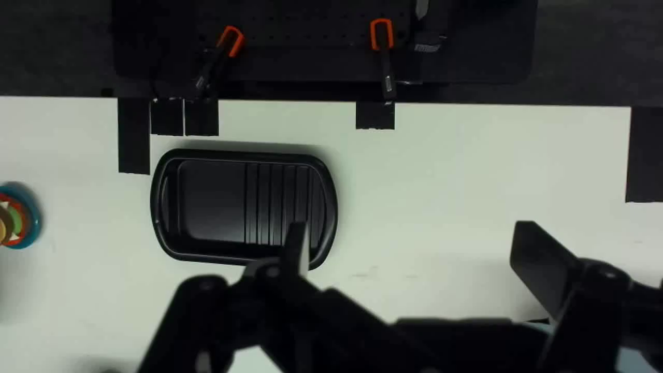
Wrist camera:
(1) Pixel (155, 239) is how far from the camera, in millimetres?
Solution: roughly 557 millimetres
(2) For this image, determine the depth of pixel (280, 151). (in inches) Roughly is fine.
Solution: roughly 20 inches
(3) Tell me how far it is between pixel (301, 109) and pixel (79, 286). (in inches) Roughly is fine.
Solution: roughly 17 inches
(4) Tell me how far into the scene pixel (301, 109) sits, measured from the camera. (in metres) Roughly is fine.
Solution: roughly 0.50 metres
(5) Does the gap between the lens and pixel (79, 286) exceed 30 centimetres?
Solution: yes
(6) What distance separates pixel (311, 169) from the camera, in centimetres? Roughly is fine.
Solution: roughly 50 centimetres
